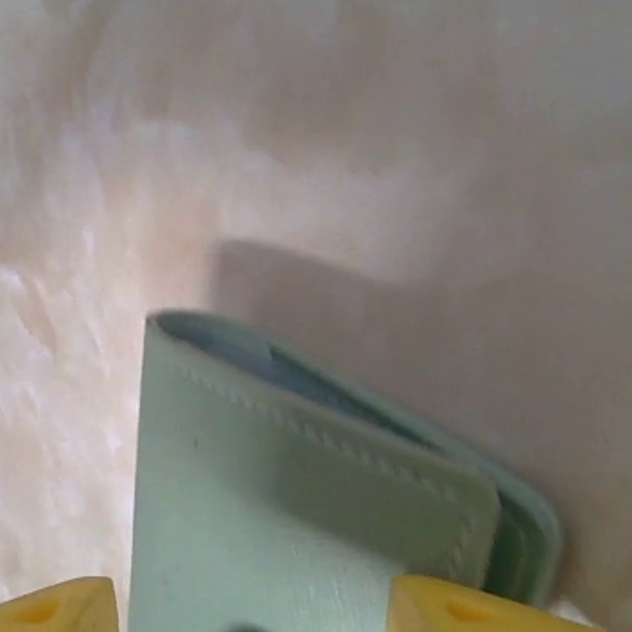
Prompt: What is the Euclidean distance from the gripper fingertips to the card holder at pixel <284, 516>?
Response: 1.5 cm.

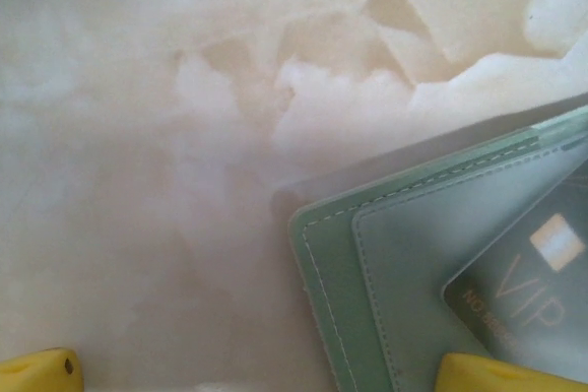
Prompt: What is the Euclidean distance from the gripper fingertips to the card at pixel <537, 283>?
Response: 6.7 cm.

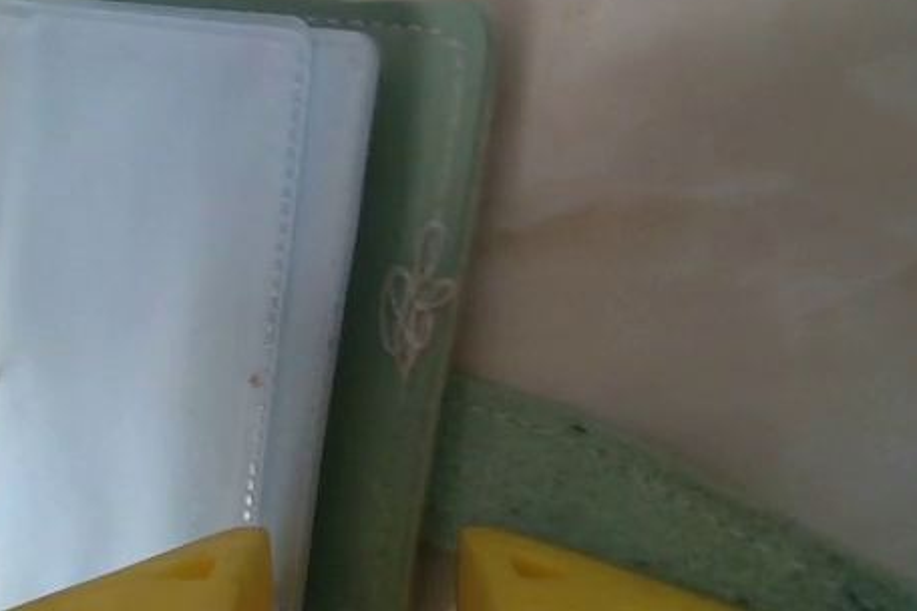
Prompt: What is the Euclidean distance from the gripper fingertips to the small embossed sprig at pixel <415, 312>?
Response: 3.1 cm.

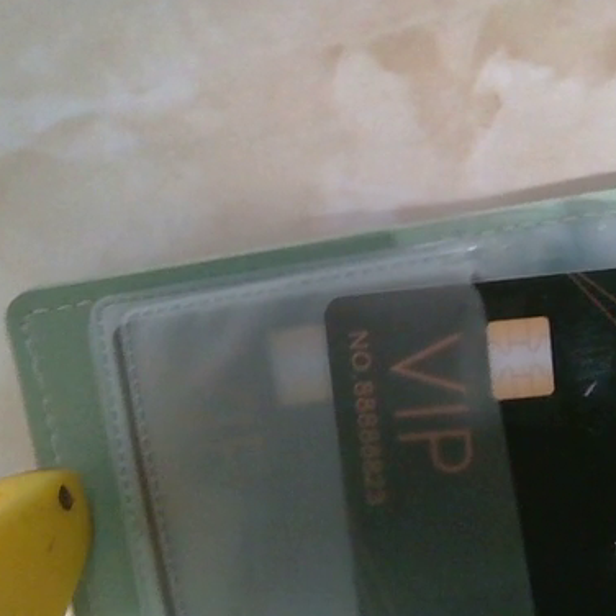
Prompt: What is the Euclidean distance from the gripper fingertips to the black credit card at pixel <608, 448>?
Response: 3.0 cm.

